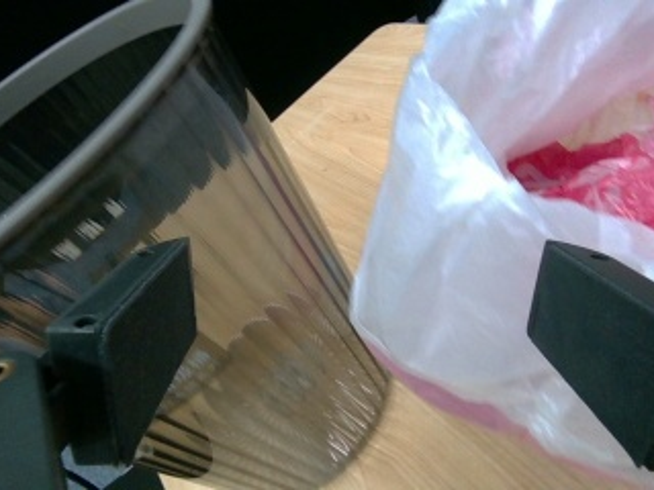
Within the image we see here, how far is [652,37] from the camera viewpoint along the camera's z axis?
0.223m

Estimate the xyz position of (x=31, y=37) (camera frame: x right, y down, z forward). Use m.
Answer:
(-0.656, -0.461, 0.964)

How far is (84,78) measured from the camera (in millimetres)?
258

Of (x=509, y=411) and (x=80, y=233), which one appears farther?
(x=509, y=411)

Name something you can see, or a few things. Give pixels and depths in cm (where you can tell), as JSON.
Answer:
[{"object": "basket wall", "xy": [258, 290], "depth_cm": 18.6}, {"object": "bag", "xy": [499, 205]}]

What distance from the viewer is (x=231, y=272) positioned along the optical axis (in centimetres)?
17.2

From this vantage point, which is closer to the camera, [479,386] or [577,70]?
[479,386]

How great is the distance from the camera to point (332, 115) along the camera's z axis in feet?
1.932

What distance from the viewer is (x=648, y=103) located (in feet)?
0.834

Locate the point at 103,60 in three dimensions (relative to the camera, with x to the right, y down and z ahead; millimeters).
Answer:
(-129, -107, 252)

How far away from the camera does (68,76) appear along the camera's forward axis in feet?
0.843

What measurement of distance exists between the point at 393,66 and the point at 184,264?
57.5 cm

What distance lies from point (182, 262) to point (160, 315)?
0.014 metres

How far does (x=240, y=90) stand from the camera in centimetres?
16.8

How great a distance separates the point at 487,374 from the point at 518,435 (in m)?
0.152

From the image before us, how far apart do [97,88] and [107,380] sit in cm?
24.9

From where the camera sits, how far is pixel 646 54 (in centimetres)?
22.9

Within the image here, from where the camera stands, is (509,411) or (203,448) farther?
(203,448)
